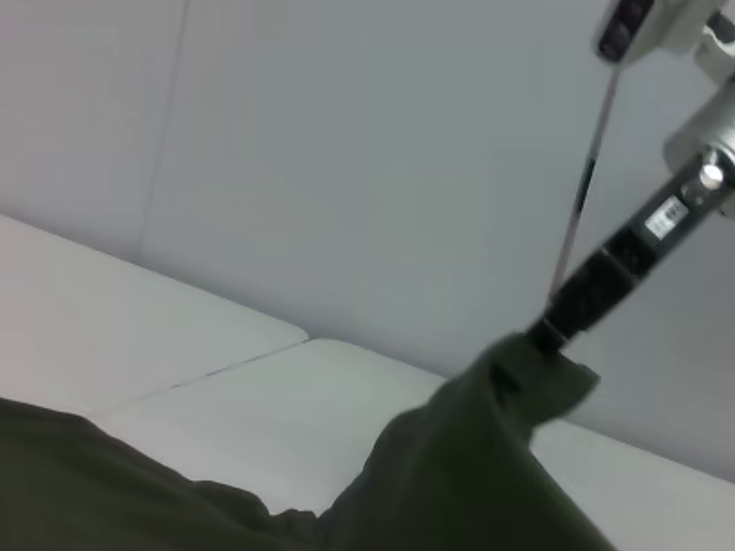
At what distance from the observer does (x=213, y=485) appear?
55.9 cm

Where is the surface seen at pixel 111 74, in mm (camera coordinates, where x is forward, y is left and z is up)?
(945, 221, 173)

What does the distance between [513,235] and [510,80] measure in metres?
0.116

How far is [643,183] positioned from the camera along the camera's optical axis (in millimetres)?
791

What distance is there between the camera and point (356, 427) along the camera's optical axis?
2.324ft

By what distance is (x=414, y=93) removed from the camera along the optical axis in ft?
2.772

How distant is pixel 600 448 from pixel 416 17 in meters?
0.349

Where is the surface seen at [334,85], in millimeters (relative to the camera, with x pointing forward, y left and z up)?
(869, 26, 151)

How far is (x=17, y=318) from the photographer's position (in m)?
0.749

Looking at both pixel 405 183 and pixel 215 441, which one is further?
pixel 405 183

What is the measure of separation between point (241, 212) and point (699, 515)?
43.1 centimetres

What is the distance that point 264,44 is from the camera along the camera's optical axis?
88.7 centimetres

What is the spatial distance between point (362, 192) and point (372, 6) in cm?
14.5

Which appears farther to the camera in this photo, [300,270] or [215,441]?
[300,270]

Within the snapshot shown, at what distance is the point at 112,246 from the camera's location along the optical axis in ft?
3.173

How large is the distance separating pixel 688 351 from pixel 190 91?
0.450 meters

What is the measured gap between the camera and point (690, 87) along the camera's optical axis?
0.771 metres

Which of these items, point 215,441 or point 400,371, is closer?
point 215,441

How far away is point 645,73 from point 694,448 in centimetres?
27.2

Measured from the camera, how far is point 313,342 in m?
0.867

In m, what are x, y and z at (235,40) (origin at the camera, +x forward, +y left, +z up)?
(0.896, 0.108, 0.192)
